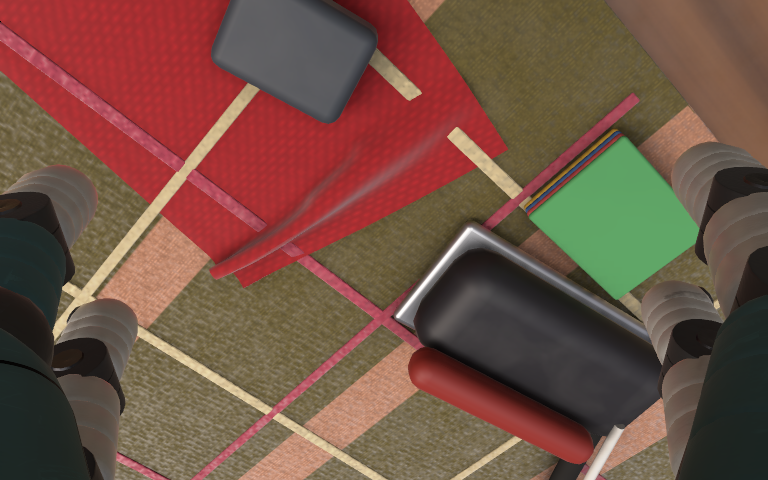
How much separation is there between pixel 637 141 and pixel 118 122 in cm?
33.7

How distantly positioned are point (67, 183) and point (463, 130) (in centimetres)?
27.4

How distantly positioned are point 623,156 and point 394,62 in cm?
15.5

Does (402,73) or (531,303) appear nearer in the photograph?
(402,73)

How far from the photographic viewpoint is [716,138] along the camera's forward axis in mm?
362

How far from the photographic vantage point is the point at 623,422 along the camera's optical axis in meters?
0.420

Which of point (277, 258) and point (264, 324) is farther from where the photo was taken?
point (264, 324)

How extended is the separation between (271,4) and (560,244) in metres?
0.237

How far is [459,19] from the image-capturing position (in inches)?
12.84

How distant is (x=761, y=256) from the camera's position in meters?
0.077

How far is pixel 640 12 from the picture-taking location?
0.327 metres

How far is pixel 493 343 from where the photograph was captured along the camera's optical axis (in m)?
0.380

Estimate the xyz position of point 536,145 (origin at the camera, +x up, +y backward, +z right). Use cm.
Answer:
(6.2, -36.4, 10.1)

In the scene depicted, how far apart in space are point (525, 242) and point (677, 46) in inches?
6.12

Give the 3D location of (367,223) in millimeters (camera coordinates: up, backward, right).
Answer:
(12, -389, -12)

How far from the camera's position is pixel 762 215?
3.50 inches

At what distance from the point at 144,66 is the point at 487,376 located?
305mm

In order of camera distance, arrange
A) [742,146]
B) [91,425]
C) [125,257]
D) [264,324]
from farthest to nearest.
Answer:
[264,324] > [125,257] > [742,146] > [91,425]

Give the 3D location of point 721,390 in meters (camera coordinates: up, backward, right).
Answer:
(-0.016, -0.060, 0.037)

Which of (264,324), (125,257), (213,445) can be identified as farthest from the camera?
(213,445)

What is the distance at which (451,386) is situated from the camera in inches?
14.47

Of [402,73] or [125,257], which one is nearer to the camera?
[402,73]

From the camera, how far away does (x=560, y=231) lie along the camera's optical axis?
0.372m
